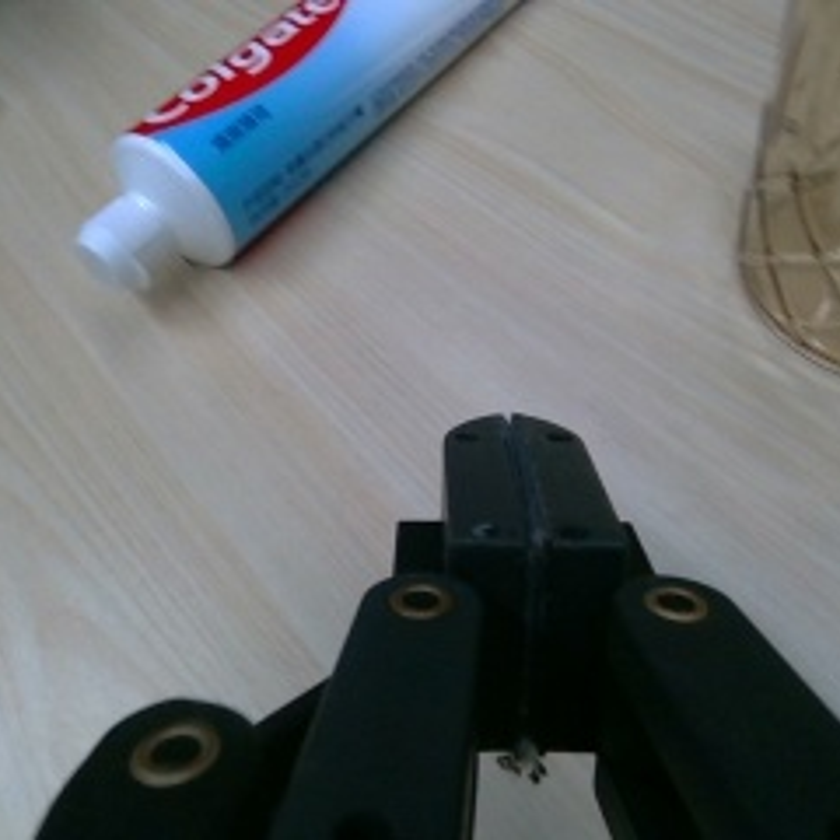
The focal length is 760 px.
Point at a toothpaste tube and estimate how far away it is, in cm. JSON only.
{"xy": [222, 159], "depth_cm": 17.8}
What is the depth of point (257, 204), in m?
0.19
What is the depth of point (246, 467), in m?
0.17
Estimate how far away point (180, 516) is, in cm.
16.5
